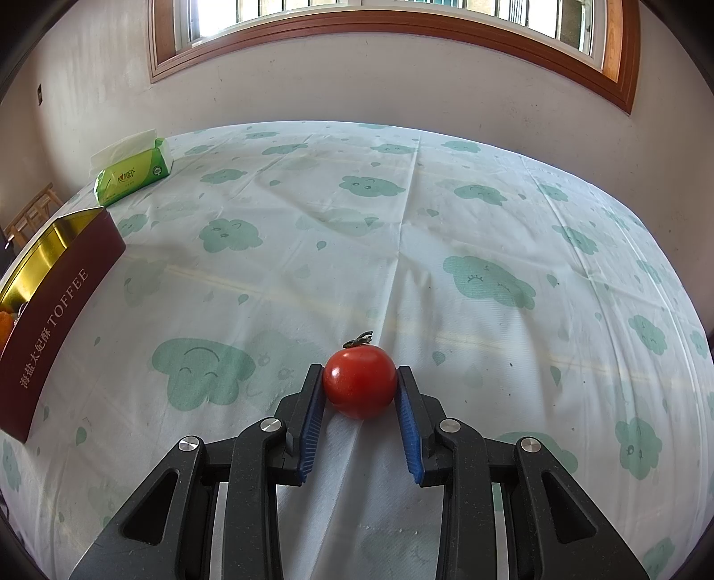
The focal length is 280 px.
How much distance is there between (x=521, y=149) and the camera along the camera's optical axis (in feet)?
1.749

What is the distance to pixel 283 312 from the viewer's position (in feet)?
0.506

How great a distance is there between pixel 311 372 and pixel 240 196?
21.4 cm

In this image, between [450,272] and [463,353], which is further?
[450,272]

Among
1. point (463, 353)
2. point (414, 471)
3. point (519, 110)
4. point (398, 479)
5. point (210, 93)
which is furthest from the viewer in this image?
point (210, 93)

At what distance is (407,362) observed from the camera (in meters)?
0.135

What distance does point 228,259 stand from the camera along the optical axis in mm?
184

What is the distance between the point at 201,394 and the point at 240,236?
13.0cm

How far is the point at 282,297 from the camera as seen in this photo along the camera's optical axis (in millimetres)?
162

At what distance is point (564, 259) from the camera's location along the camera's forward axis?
0.196 metres

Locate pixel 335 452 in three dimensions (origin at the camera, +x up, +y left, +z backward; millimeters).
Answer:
(-64, 10, -105)

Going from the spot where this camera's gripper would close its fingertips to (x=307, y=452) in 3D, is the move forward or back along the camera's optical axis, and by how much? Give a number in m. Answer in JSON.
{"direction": "back", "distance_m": 0.055}

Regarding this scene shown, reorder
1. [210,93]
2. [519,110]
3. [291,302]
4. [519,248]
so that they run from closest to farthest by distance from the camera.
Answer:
[291,302]
[519,248]
[519,110]
[210,93]

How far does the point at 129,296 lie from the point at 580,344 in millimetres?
332

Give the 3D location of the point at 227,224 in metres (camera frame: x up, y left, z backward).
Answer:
(0.068, 0.114, -0.213)

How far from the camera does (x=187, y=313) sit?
0.152 metres

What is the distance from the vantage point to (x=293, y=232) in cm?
20.4

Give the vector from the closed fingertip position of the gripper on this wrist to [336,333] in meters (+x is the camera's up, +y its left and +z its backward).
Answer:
(0.020, 0.013, -0.016)

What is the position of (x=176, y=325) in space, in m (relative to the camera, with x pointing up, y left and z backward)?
(-0.014, 0.115, -0.146)

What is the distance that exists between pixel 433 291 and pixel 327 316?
6.6 centimetres

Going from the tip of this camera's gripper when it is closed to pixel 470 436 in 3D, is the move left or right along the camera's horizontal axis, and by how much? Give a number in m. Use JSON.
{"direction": "right", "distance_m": 0.033}

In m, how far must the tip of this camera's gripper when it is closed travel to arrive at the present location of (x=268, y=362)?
0.048

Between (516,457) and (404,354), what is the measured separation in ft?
0.269

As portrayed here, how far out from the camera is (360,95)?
557mm

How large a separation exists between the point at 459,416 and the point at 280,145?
1.324ft

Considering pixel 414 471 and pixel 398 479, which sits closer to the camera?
pixel 414 471
